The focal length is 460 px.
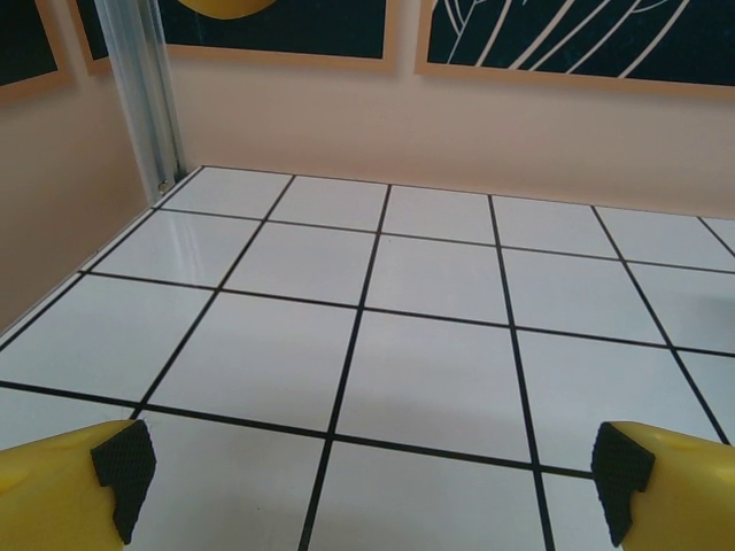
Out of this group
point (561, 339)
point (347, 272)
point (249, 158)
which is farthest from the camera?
point (249, 158)

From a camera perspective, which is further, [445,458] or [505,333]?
[505,333]

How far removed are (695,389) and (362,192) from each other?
309mm

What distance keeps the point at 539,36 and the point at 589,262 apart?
8.12 inches

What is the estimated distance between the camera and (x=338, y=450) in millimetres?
218

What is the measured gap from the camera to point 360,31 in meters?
0.415

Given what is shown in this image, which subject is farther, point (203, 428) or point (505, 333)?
point (505, 333)

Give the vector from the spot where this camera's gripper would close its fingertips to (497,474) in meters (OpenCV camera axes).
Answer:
(0.060, 0.057, 0.117)

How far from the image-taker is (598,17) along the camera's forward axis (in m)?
0.385

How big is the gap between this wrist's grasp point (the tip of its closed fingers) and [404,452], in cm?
13.5

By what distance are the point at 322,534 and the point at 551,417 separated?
0.430ft

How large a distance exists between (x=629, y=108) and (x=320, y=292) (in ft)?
1.116

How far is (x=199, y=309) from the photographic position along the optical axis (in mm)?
297

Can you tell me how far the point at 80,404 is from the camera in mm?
232

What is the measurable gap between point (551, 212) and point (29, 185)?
441 millimetres

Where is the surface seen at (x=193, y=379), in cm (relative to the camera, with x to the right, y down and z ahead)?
(-9.4, 5.6, 24.9)

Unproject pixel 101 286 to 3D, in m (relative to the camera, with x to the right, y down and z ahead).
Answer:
(-0.182, 0.006, 0.311)

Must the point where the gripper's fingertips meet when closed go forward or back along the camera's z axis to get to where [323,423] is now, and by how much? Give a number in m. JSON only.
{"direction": "forward", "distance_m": 0.136}

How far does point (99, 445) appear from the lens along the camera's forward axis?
7.8 centimetres

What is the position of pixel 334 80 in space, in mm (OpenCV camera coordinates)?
(-30, -192, 441)

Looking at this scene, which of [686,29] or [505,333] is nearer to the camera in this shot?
[505,333]

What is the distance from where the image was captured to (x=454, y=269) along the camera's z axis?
346mm

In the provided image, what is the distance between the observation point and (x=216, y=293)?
0.311 meters

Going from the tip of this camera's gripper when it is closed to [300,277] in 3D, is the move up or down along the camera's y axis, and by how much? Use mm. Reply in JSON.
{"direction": "up", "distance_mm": 35}

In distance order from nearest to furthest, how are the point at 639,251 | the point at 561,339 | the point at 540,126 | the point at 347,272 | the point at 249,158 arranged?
the point at 561,339
the point at 347,272
the point at 639,251
the point at 540,126
the point at 249,158

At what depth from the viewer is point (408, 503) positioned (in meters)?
0.197

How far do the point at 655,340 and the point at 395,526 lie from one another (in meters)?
0.211
